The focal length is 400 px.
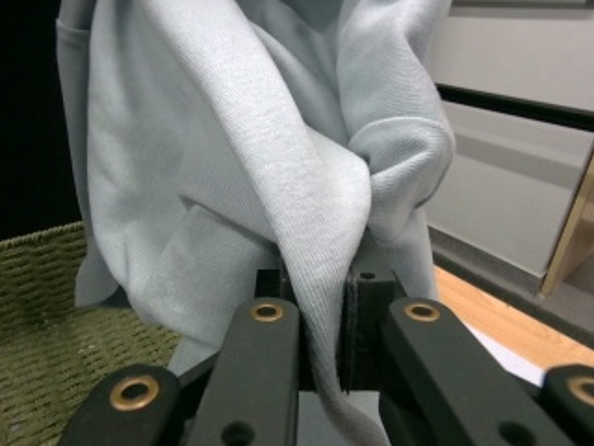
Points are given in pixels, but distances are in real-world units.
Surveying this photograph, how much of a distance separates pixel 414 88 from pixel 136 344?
420 millimetres

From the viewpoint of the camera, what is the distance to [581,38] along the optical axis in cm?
114.1

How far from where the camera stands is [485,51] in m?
1.330

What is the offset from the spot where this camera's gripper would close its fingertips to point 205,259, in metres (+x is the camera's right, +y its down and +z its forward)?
(-0.032, 0.004, 0.002)

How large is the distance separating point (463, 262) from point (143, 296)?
5.533 feet

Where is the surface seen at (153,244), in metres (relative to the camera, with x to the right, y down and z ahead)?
(-0.053, 0.008, 0.148)

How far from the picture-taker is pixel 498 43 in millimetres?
1297

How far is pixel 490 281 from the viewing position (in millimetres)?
1571

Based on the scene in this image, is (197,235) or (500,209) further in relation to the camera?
(500,209)

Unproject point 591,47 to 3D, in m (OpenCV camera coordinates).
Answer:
(0.816, -0.487, 1.131)

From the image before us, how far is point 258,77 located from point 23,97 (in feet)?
3.047

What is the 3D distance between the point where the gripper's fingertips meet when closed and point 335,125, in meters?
0.043

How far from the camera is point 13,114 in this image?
0.806 meters

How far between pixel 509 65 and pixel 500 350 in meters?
1.162

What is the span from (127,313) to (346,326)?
0.443 meters

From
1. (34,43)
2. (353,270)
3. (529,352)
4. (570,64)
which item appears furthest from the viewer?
(570,64)

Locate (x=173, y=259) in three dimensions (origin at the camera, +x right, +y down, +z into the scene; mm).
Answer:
(-38, 11, 124)

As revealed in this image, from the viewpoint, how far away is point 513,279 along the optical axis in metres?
1.523

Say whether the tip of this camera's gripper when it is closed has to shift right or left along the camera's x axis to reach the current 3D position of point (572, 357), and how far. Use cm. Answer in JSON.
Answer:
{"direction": "right", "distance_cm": 29.2}

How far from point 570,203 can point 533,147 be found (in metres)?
0.212

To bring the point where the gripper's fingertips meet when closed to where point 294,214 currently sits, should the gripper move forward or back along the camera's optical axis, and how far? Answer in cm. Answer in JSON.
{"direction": "back", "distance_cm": 2.9}

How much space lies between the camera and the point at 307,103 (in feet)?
0.433

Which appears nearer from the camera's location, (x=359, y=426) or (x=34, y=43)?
(x=359, y=426)

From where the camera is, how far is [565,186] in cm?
129.1

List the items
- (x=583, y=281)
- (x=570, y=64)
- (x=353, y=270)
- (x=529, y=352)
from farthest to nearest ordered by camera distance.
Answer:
1. (x=583, y=281)
2. (x=570, y=64)
3. (x=529, y=352)
4. (x=353, y=270)

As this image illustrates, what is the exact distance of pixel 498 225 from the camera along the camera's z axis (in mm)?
1491

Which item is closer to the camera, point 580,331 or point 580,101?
point 580,101
